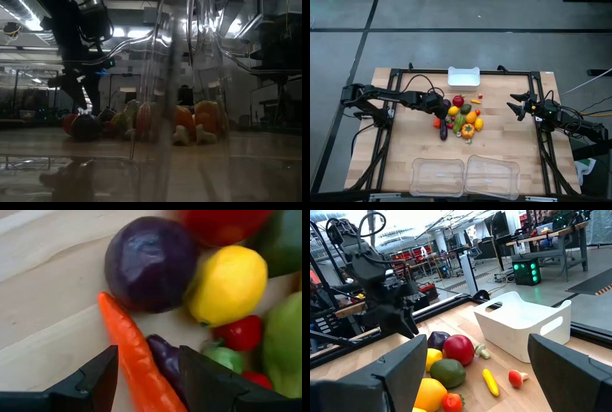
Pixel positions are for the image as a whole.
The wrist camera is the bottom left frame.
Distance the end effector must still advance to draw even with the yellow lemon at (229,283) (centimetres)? roughly 4.1 centimetres
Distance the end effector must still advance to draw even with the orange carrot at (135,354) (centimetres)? roughly 2.6 centimetres
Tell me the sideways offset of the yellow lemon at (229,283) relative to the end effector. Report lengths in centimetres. right by 6.4 centimetres
